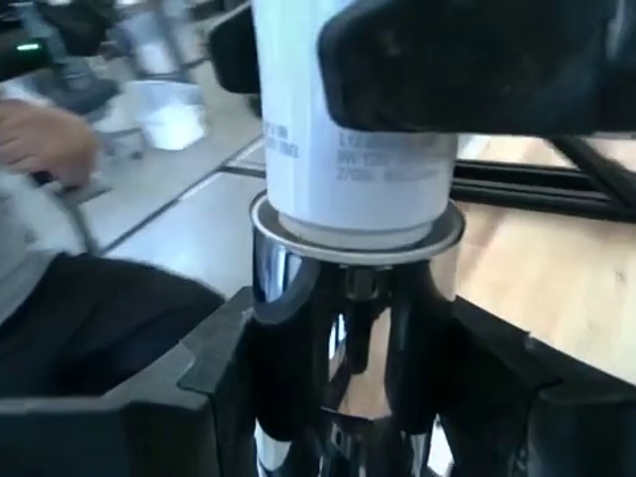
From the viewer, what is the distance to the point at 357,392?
0.257 ft

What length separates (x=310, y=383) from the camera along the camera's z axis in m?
0.077

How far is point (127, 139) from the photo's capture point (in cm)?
308.0

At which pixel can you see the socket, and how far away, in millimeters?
(355, 337), 75 millimeters

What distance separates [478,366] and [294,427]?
0.115 ft

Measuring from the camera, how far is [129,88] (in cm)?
290.6

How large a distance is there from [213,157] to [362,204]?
108.69 inches

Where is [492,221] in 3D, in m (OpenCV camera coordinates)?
(0.206, -0.020, 0.518)

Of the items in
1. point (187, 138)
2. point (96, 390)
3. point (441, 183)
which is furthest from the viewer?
point (187, 138)

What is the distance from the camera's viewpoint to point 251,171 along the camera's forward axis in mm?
2410

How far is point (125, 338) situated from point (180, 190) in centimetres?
203.8

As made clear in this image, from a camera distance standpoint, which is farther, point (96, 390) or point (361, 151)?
point (96, 390)

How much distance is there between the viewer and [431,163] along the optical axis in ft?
0.227

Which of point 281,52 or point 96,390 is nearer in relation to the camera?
point 281,52

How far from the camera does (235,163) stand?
2.539 metres

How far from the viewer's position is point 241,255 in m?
1.790

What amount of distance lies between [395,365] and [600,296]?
0.405 metres

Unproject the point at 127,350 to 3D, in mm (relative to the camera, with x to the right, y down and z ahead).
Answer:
(-235, 138, 517)
